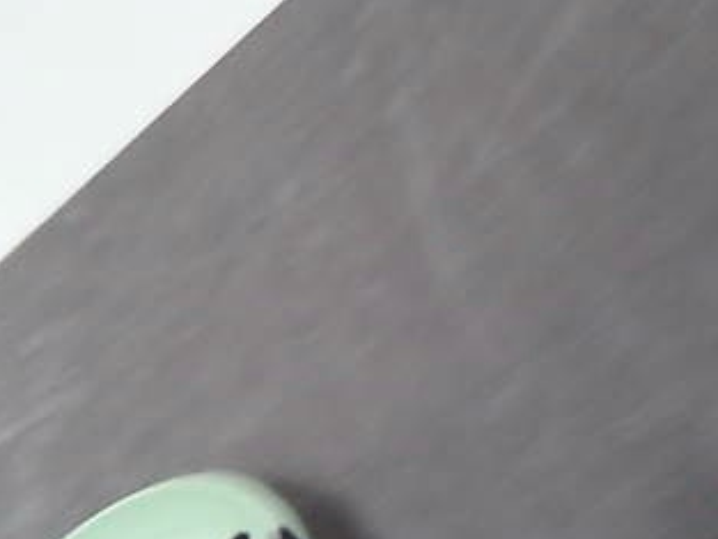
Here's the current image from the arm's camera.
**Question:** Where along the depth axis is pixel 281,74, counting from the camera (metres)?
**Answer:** 0.651 metres

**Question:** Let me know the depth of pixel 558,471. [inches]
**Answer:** 11.0 inches

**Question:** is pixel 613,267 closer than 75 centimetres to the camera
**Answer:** yes

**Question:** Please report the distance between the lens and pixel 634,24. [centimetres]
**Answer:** 41.5 centimetres

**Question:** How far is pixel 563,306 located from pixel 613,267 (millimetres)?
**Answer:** 19 millimetres

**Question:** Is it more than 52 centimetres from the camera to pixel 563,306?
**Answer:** no

